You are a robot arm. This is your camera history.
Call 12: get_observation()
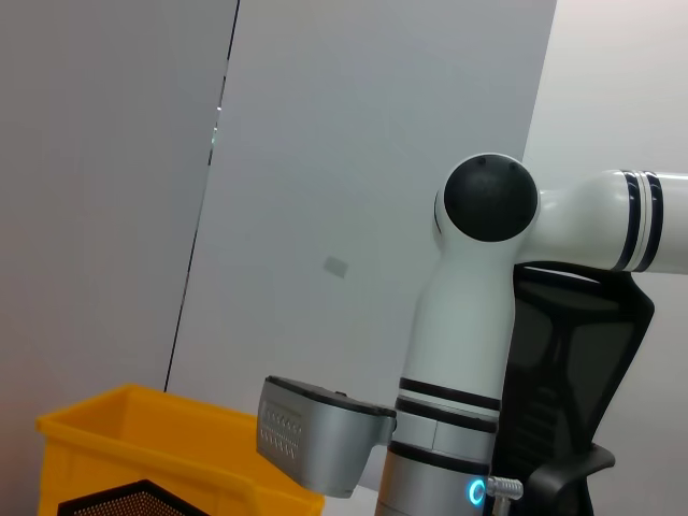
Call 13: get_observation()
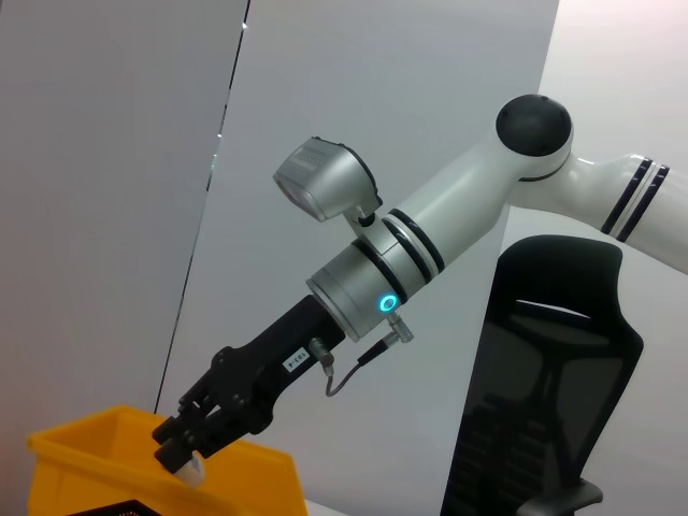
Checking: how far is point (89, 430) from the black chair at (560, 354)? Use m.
1.43 meters
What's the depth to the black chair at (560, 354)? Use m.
1.76 meters
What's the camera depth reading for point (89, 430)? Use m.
0.59 meters
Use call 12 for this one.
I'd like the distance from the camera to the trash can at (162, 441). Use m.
0.63 meters
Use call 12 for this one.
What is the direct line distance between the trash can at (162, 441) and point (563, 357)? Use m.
1.34 meters
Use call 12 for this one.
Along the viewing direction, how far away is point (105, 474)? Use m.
0.51 meters
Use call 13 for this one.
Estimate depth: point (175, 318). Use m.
0.89 meters
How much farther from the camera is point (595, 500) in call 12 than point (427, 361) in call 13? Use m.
1.65 meters
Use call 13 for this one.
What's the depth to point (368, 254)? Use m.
0.48 meters
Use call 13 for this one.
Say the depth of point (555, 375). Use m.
1.75 meters
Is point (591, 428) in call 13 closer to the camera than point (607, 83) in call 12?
yep
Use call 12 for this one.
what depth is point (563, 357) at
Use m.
1.73 meters
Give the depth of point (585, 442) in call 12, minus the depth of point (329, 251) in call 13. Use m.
0.67 meters
